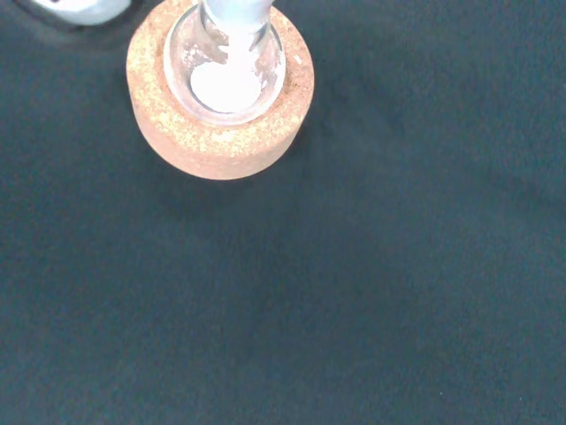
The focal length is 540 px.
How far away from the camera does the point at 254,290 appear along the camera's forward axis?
239 millimetres

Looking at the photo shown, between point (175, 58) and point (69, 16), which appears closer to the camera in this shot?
point (175, 58)

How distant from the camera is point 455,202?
0.27 m

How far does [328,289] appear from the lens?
0.804 feet

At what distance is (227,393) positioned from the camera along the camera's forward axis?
226mm

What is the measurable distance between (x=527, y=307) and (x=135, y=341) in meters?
0.18

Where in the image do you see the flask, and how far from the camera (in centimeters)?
[228, 84], 22.1 centimeters

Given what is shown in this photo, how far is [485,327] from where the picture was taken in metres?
0.26

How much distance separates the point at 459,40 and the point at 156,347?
22.0 centimetres

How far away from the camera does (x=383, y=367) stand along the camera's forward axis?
241 mm

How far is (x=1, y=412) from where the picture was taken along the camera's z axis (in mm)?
209

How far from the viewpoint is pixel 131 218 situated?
0.24 meters

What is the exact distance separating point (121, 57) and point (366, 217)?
0.14m

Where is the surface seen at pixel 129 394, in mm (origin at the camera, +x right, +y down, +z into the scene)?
(-63, 73, 219)

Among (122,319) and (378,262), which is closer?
(122,319)

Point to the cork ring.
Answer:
[222,146]

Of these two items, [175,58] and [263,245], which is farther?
[263,245]

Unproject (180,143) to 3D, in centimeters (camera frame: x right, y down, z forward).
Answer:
(-4.3, -2.9, 22.2)

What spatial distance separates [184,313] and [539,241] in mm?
176
